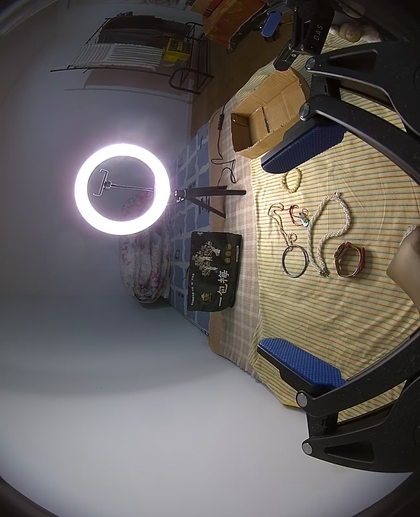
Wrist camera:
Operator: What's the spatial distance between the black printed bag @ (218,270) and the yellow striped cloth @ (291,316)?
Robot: 24.6 centimetres
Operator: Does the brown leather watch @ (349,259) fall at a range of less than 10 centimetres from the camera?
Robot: no
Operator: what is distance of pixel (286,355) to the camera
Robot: 8.7 centimetres
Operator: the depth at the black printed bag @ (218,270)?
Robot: 56.9 centimetres
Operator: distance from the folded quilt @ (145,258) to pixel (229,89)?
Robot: 145.7 centimetres
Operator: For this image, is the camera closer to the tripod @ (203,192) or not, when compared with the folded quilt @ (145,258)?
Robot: yes
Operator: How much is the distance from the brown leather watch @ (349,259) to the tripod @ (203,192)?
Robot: 42.4 centimetres
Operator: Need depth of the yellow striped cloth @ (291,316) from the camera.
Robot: 39.5 centimetres
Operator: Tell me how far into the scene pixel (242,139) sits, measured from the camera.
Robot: 49.1 centimetres
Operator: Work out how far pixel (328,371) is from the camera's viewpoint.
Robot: 6.5 centimetres
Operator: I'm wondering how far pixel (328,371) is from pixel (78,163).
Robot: 201.9 centimetres
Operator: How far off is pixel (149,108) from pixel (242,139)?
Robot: 187.9 centimetres
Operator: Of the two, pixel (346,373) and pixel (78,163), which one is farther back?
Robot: pixel (78,163)
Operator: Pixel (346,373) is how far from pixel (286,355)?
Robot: 32.4 centimetres
